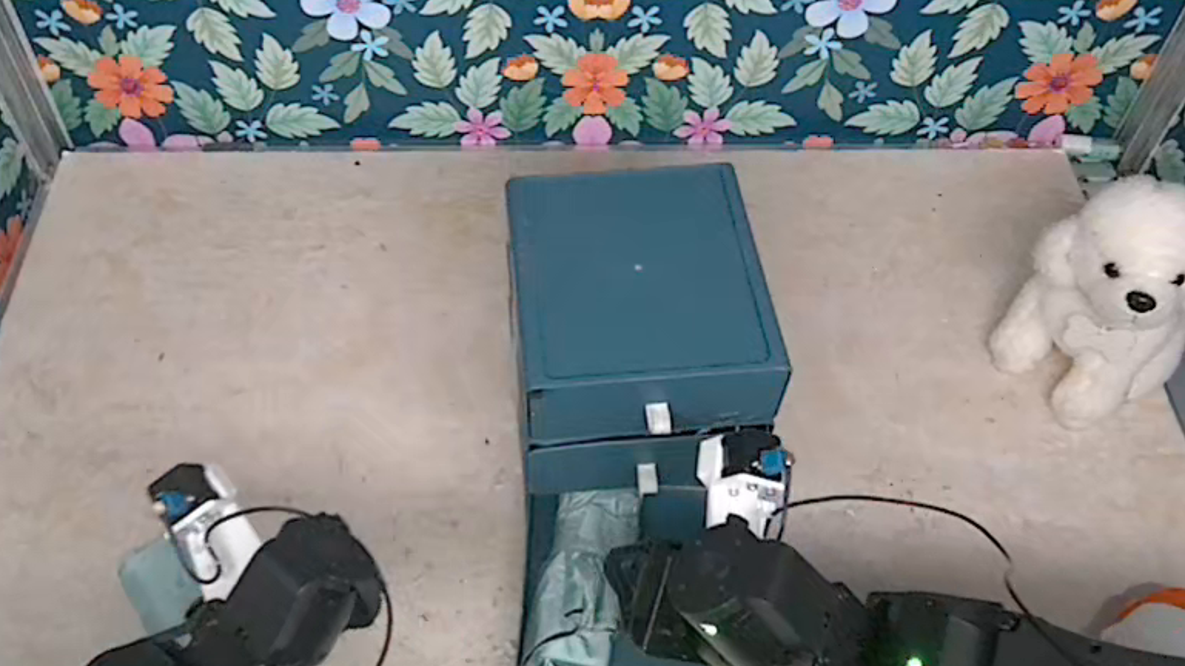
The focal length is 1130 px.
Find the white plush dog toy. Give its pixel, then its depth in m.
(1119, 287), 0.906 m
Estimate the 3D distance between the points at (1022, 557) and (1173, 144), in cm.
52.8
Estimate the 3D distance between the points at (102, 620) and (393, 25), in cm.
61.2
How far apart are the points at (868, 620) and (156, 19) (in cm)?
89.0
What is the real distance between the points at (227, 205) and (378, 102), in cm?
19.3
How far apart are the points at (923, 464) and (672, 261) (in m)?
0.330
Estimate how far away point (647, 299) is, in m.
0.829
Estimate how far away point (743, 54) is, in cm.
116.9
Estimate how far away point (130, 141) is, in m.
1.251
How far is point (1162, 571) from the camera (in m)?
0.940
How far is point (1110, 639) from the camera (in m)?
0.870
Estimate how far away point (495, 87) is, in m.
1.202
